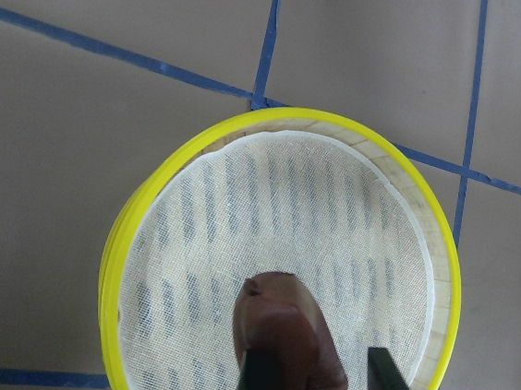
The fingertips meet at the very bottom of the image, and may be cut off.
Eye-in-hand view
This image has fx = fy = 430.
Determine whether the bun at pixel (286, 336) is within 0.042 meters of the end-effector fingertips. yes
